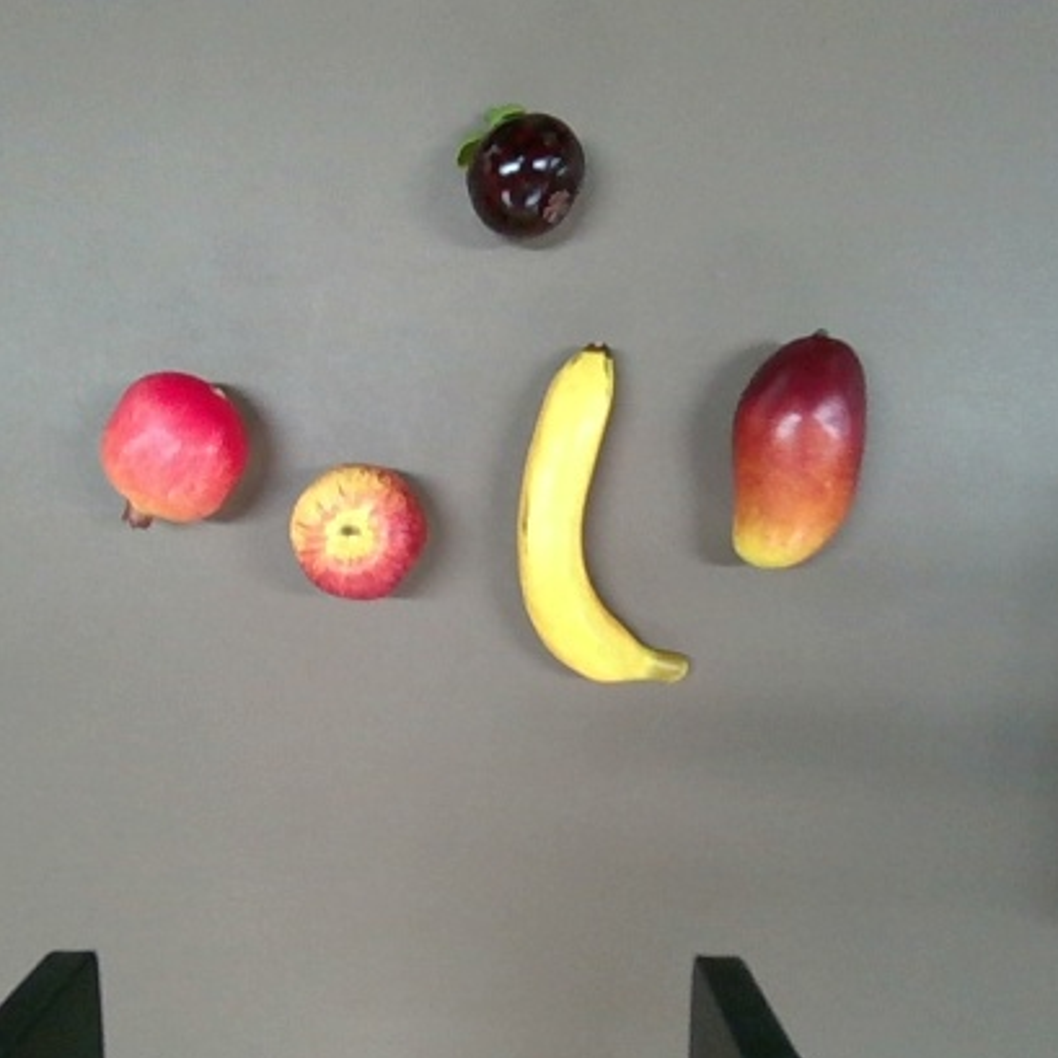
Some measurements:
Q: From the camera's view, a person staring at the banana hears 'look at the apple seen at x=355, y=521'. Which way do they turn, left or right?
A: Left
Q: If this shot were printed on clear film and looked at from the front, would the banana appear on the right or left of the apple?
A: Right
